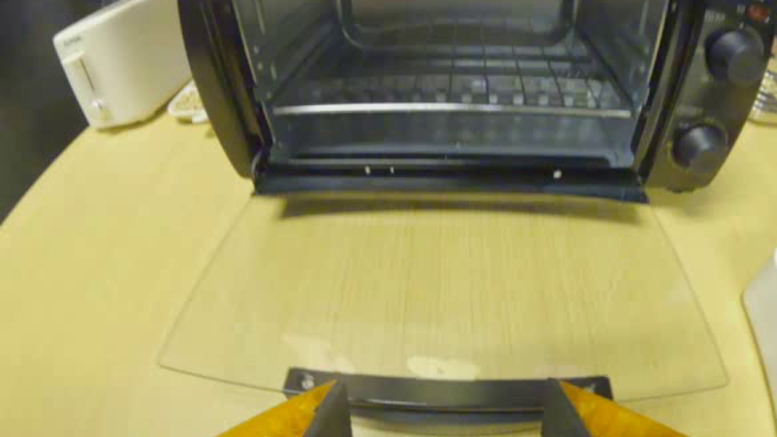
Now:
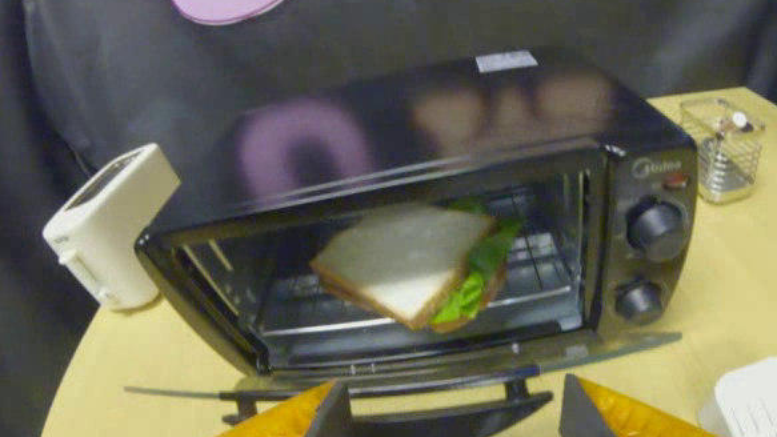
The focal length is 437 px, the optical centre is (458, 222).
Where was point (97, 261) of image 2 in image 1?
[102, 67]
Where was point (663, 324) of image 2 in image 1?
[706, 198]
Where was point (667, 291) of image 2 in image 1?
[725, 146]
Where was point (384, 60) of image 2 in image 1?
out of view
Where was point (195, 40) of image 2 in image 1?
out of view
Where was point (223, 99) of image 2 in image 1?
out of view
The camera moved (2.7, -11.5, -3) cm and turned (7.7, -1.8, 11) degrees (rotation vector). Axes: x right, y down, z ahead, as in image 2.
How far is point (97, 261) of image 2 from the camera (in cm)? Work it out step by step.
Same point in image 1: (102, 67)
Lens distortion: too large to triangulate
Estimated depth ≈ 39.0 cm
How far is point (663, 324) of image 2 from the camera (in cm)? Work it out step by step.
Same point in image 1: (706, 198)
Lens distortion: too large to triangulate
Estimated depth ≈ 33.5 cm
